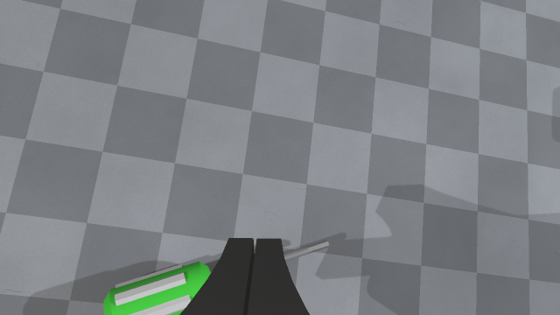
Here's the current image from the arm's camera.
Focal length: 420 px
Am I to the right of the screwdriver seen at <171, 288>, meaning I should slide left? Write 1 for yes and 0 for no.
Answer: 1
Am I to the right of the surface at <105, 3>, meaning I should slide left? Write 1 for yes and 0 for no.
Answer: 1
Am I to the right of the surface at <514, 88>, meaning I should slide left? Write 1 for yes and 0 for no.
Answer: 0
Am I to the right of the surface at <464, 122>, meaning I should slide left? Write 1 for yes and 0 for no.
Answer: 0
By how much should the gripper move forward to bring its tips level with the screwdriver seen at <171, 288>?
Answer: 0.027 m
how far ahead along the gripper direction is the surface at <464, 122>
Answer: 0.122 m
